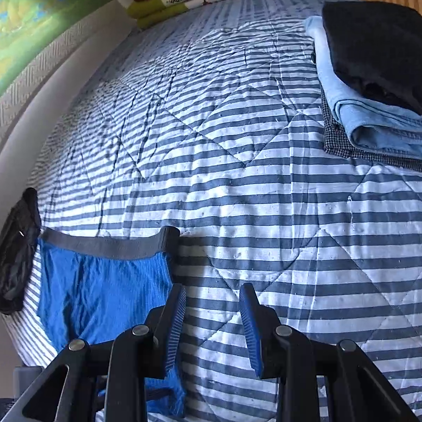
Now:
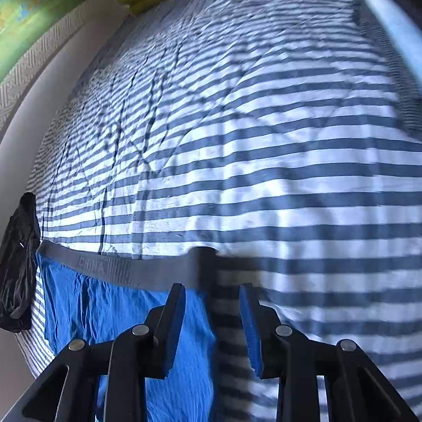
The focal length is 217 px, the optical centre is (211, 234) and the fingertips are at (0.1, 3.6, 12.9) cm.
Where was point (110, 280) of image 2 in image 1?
[103, 256]
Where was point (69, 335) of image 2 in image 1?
[62, 305]
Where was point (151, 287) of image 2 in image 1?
[134, 258]
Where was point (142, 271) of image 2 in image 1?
[128, 248]
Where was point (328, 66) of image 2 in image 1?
[276, 102]
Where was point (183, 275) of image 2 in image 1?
[156, 248]
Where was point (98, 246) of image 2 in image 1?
[96, 232]
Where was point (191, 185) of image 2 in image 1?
[168, 189]
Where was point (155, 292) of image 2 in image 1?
[136, 260]
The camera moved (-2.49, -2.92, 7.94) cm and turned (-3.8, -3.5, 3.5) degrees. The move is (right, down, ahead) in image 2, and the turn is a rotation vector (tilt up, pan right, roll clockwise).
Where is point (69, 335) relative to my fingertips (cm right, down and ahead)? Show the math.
In image 1: (62, 305)
Lens distortion: too large to triangulate
Depth ~ 24.1 cm
Right of the camera ~ -20.8 cm
Down from the camera ~ 14.8 cm
Offset = (right, down, depth) - fingertips = (-20.8, 14.8, 24.1) - (0.1, 3.6, 12.9) = (-20.9, 11.2, 11.2) cm
Between the fingers? no
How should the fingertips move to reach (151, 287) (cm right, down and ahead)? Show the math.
In image 1: (134, 258)
Lens distortion: small
Without the rotation = (134, 258) rotated by (3.8, 3.5, -3.5) degrees = (150, 247)
Disparity in y = 247 - 287 = -40 px
Pixels from centre = 247 - 234 = 13 px
Depth = (focal length * move down - pixels from centre * move ahead) / disparity = (217 * (-2.92) - 13 * 7.94) / (-40) = (-633.64 - 103.22) / (-40) = -736.86 / (-40) = 18.4 cm
Right of the camera ~ -5.4 cm
Down from the camera ~ 4.7 cm
Offset = (right, down, depth) - fingertips = (-5.4, 4.7, 18.4) - (0.1, 3.6, 12.9) = (-5.5, 1.1, 5.5) cm
Between the fingers? no
